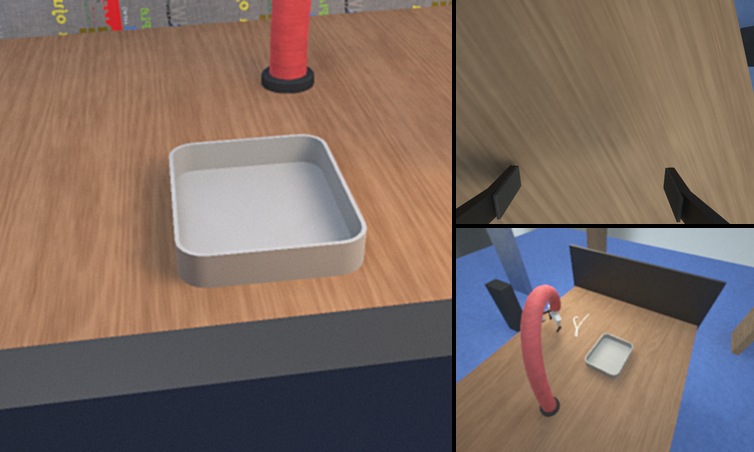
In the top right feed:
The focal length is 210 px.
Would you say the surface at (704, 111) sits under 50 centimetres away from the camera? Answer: Yep.
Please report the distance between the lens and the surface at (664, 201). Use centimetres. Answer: 19.5 centimetres.
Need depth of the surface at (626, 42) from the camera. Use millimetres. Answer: 151 millimetres.
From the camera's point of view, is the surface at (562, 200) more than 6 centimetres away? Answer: Yep.
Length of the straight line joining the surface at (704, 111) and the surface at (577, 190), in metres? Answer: 0.131 metres.
